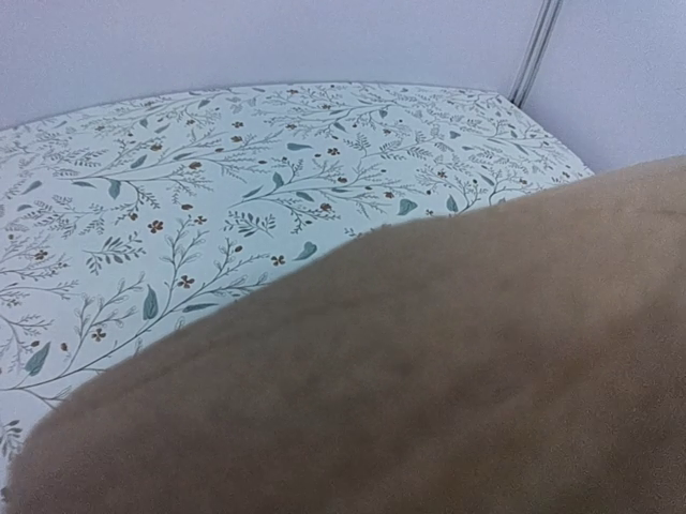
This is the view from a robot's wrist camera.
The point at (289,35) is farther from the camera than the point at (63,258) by 0.247 m.
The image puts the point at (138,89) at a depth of 0.499 m.
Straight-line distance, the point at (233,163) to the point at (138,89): 0.277 m.
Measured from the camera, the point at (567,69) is 0.618 m away.
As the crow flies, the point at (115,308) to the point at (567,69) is 0.885 m.
